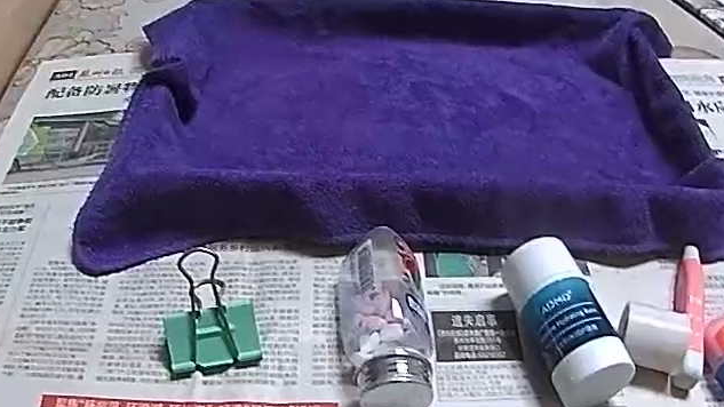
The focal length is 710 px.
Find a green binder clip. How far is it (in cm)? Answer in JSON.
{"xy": [216, 336], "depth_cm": 30.6}
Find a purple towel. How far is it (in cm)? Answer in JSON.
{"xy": [464, 125], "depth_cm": 41.2}
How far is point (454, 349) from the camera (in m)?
0.31
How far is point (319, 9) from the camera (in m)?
0.47
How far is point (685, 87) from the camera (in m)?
0.45
